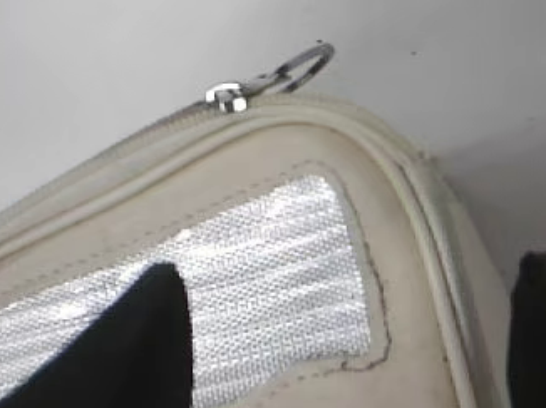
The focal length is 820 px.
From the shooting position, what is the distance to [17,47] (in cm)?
38.0

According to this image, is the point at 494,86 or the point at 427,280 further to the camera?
the point at 494,86

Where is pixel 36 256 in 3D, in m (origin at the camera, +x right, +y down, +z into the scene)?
(-0.056, 0.012, 0.206)

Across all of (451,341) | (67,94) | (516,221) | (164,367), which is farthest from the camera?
(67,94)

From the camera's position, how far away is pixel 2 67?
38.2cm

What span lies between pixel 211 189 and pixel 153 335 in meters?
0.086

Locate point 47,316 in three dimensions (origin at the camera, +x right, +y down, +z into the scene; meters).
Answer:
(-0.054, 0.027, 0.207)

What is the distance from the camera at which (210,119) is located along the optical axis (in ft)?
0.609

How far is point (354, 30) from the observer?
32.1 centimetres

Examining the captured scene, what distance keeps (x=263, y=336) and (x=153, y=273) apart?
69 millimetres

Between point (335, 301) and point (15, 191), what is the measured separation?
0.775 feet

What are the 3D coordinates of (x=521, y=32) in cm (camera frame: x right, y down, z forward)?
(9.2, -6.4, 29.6)

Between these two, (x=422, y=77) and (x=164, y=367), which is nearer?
(x=164, y=367)

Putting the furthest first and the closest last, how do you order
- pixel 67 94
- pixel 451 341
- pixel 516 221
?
pixel 67 94, pixel 516 221, pixel 451 341

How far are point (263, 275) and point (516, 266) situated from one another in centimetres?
14.1

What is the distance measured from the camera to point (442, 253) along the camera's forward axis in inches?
6.38

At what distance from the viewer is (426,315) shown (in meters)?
0.165

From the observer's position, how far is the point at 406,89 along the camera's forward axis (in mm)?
311

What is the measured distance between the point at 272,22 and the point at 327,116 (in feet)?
0.551

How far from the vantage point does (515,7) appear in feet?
0.975

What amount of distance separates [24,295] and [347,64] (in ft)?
0.534

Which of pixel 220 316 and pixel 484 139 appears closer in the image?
pixel 220 316

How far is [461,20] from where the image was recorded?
0.305 meters
